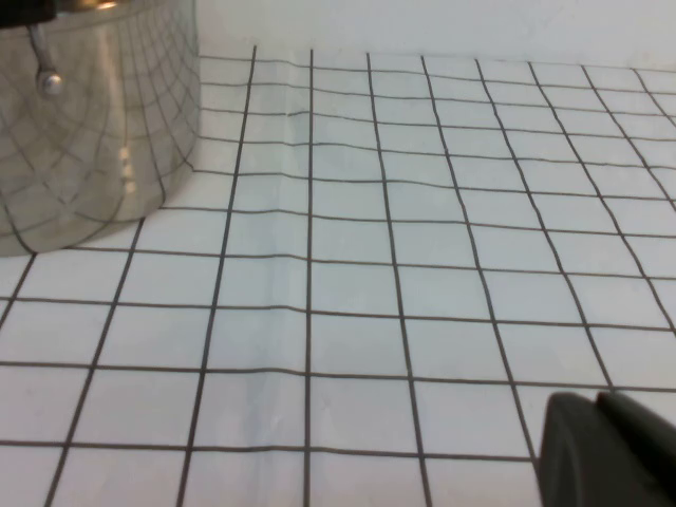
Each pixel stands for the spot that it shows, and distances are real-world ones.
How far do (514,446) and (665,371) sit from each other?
0.321 ft

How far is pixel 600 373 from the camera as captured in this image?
1.027 ft

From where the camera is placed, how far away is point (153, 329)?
1.005 ft

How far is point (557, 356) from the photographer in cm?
31.8

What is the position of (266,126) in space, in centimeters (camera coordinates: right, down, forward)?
(-4.9, -9.9, 45.0)

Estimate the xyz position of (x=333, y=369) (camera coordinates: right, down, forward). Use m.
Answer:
(-0.001, 0.048, 0.299)

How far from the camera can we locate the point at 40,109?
0.924 ft

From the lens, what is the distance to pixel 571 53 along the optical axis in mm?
565

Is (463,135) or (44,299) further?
(463,135)

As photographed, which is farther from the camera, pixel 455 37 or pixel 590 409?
pixel 455 37

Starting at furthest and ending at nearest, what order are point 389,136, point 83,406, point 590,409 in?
point 389,136
point 83,406
point 590,409

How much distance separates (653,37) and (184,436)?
52.3 centimetres

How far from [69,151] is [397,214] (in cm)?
18.5

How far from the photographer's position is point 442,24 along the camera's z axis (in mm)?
538

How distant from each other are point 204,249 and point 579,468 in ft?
0.925

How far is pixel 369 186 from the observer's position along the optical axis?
1.341 ft

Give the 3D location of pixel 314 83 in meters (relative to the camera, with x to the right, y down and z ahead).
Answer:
(-0.017, -0.143, 0.501)

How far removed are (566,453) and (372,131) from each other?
37.9cm

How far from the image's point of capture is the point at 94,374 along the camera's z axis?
285 mm

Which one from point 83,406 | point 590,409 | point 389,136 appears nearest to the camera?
point 590,409

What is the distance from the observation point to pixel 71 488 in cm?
24.5

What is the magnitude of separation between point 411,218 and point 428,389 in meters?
0.127
